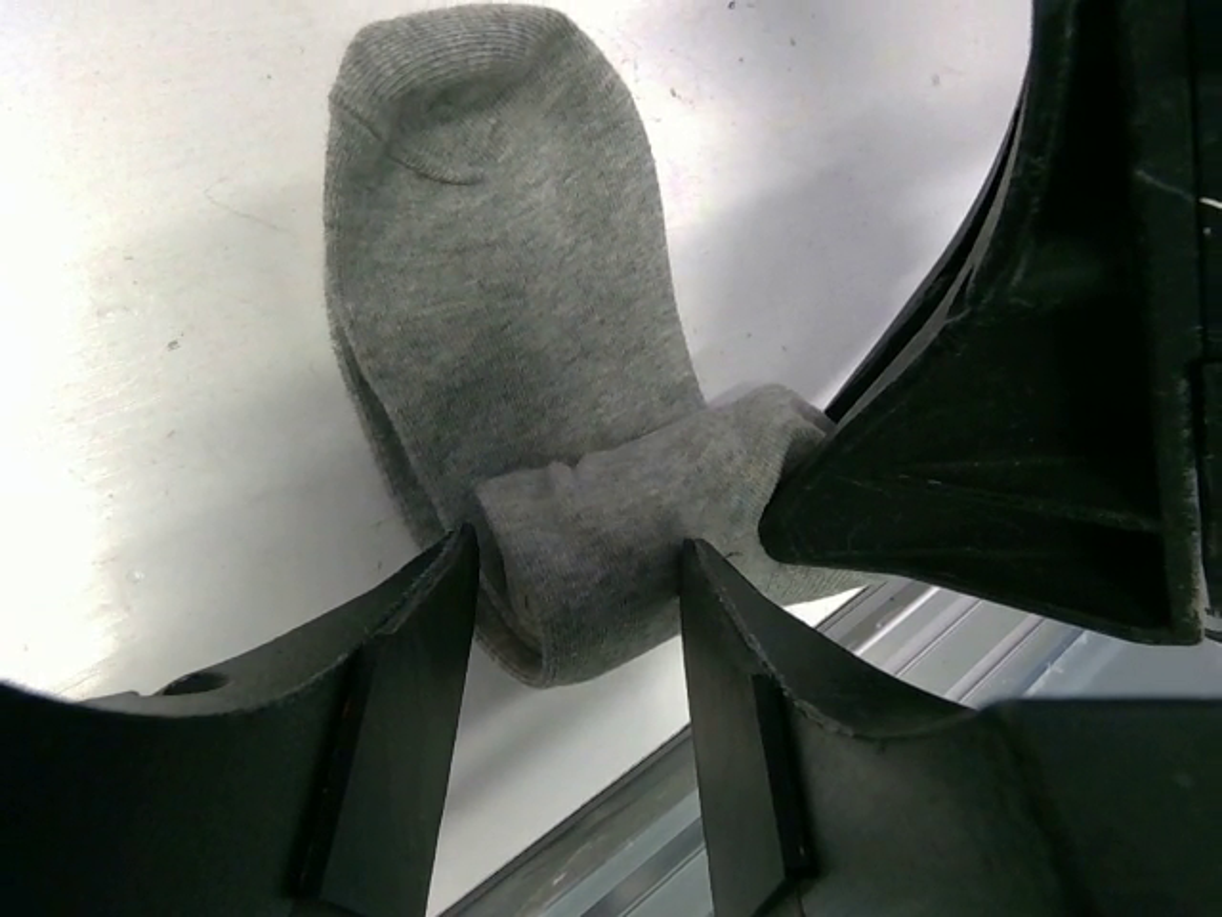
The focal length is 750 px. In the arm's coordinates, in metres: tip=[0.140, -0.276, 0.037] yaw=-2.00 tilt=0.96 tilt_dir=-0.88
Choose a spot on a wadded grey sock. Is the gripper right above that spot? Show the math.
Wadded grey sock: pixel (506, 329)
Going straight down, the gripper lands at: (578, 552)
Error right in the image ≈ -0.005 m
Error up in the image ≈ 0.046 m
Image right, in the arm's axes = (cos(yaw), sin(yaw)) = (cos(-2.00), sin(-2.00)) = (-0.416, -0.909)
Image up, in the arm's axes = (-sin(yaw), cos(yaw)) = (0.909, -0.416)
Move = error right · image right + error up · image up = -0.005 · (-0.416, -0.909) + 0.046 · (0.909, -0.416) = (0.044, -0.015) m
Target = tip + move = (0.140, -0.276) + (0.044, -0.015) = (0.184, -0.291) m
Length of the move = √(0.044² + (-0.015)²) = 0.046 m
Lined up (within 0.02 m)? 0.046 ≥ 0.02, so no
